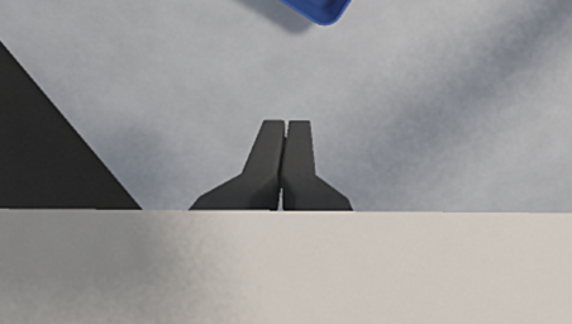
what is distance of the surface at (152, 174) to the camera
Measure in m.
0.514 meters
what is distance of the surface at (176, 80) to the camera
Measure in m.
0.433 meters
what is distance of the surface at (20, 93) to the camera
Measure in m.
0.610 meters
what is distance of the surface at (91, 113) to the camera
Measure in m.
0.468 meters
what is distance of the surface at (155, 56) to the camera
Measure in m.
0.418 meters
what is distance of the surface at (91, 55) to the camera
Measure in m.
0.424 meters
